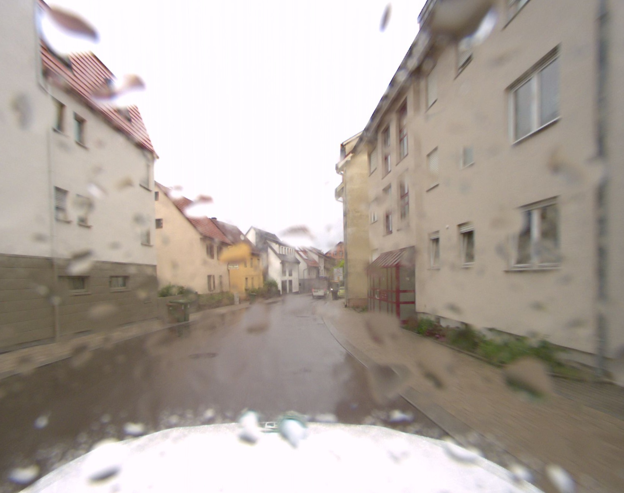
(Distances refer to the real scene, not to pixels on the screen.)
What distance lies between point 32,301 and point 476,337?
11741 mm

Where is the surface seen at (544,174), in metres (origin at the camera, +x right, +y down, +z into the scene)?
(4.43, -1.32, 7.78)

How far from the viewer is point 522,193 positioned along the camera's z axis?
8.42 m

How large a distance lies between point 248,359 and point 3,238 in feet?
24.2

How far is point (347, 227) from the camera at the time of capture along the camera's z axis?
26.8 meters

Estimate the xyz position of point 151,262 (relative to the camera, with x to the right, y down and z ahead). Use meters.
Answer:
(-8.38, 0.79, 17.65)

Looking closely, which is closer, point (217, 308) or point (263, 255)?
point (217, 308)

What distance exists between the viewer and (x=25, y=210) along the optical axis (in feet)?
31.0

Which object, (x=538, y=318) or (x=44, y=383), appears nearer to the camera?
(x=538, y=318)

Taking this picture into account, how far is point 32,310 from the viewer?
9.37m

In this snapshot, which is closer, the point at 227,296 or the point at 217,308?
the point at 217,308

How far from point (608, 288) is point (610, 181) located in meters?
1.65

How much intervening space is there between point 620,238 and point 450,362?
3192mm

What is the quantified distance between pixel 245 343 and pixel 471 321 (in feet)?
20.4

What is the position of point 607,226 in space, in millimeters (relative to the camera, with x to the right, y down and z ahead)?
(4586, -269, 6343)

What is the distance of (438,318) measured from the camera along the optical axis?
11.5 metres

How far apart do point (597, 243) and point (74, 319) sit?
45.2 ft

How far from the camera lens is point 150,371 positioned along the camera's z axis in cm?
621

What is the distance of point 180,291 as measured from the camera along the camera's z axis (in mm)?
25883

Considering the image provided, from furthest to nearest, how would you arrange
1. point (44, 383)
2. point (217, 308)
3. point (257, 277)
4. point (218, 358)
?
1. point (257, 277)
2. point (217, 308)
3. point (44, 383)
4. point (218, 358)

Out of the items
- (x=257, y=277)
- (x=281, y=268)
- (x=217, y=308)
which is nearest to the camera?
(x=217, y=308)

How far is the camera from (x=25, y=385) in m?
8.80

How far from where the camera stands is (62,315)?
1066 centimetres
